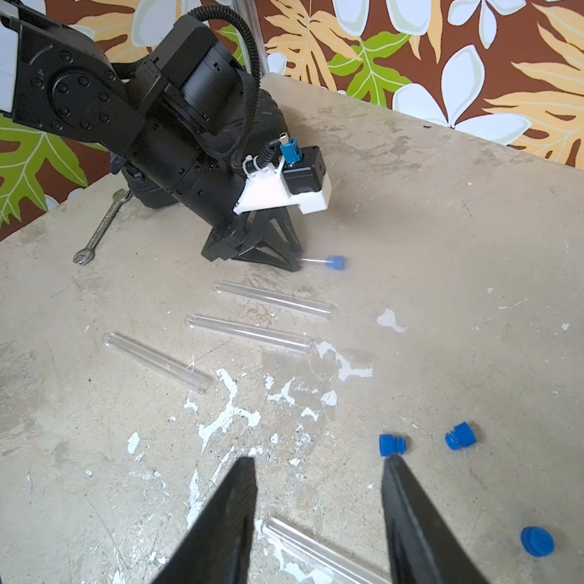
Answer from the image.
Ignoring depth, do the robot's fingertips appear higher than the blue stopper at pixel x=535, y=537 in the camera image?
yes
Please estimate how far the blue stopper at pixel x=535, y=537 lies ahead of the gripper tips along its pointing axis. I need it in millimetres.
69 millimetres
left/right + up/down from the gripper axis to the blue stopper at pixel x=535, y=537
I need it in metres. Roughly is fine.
0.15 metres to the right and 0.15 metres down
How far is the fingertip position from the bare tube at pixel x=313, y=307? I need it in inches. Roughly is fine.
11 inches
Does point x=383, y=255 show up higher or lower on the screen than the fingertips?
higher
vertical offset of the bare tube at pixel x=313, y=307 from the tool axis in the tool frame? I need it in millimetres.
99 millimetres down
